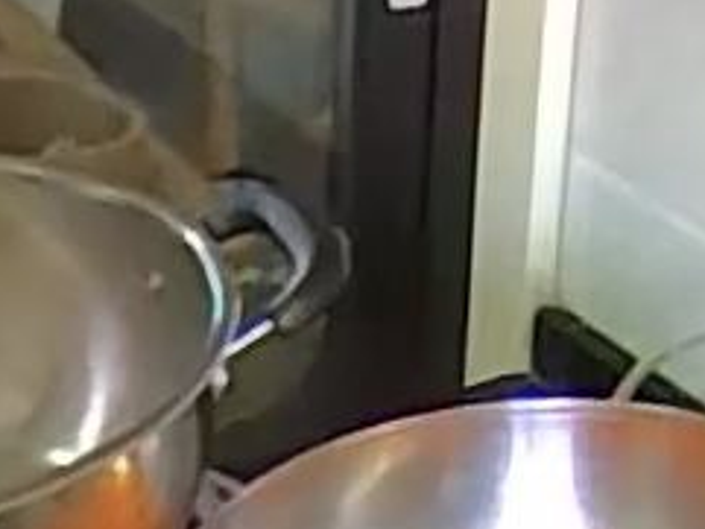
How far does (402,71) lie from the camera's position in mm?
1012

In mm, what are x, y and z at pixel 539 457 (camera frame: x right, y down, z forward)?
(72, 74, 685)

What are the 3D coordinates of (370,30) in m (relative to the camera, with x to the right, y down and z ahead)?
(0.010, -0.131, 1.008)

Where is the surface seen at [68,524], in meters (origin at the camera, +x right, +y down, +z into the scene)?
(-0.095, 0.089, 0.643)

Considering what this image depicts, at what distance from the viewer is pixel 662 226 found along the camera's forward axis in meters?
0.855

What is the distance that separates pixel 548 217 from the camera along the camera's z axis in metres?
0.975

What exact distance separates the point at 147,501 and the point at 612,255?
342mm

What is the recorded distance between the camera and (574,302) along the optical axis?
938 mm

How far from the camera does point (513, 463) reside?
67.5 centimetres

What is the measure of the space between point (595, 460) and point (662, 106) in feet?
0.778

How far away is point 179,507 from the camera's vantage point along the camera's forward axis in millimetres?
642

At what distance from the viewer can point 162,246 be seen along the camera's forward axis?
0.707 meters

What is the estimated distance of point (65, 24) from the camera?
1.658 meters

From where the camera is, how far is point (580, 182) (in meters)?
0.928
